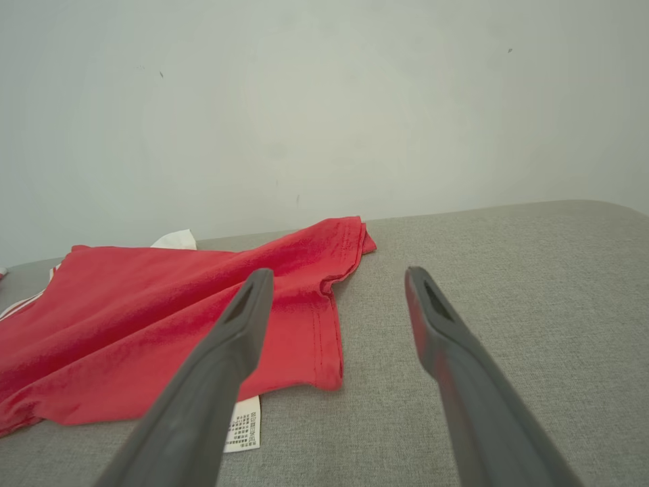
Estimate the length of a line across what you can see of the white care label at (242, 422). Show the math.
True size ≈ 3.0 cm
Opposite edges: (242, 401), (242, 450)
Apparent size = 450 − 401 = 49 px
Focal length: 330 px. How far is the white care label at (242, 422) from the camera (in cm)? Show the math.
Distance = focal length × true size ÷ apparent size = 330 × 3.0 ÷ 49 = 20.2 cm
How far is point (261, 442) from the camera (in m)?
0.200
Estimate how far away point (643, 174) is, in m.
0.582
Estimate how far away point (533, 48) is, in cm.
50.8
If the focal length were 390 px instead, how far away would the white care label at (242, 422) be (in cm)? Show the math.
Distance = focal length × true size ÷ apparent size = 390 × 3.0 ÷ 49 = 23.9 cm
